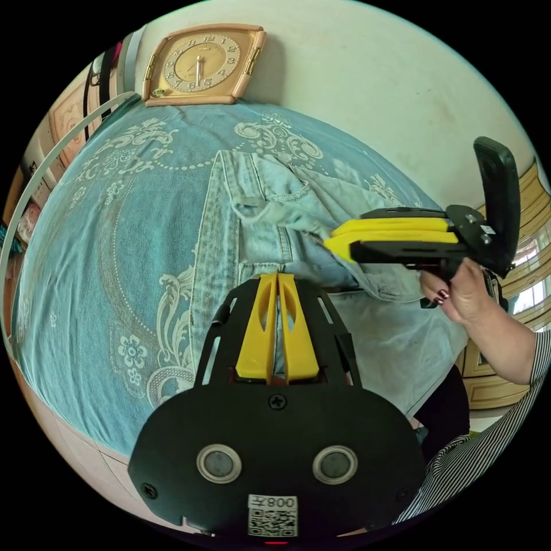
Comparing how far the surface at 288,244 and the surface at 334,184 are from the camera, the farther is the surface at 334,184.
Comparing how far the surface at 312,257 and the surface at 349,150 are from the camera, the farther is the surface at 349,150.
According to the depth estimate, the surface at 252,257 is 200 mm from the camera.
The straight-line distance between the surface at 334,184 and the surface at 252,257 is 272 mm.
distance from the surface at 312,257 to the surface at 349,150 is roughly 525 mm
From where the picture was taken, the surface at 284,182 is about 223 mm away.
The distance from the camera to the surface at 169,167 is 202 mm.
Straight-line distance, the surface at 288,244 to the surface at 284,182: 106 mm.
